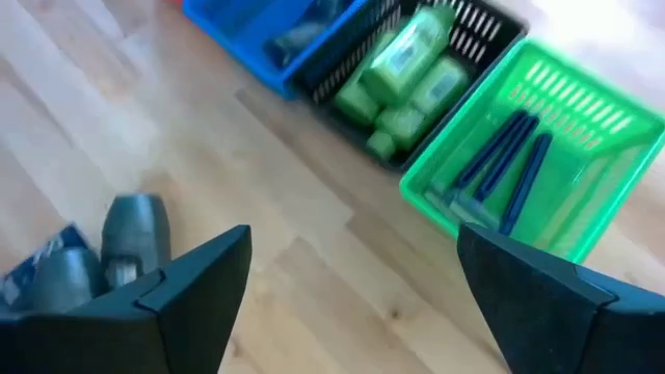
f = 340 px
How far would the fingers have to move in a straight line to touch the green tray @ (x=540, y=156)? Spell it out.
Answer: Two hundred twenty millimetres.
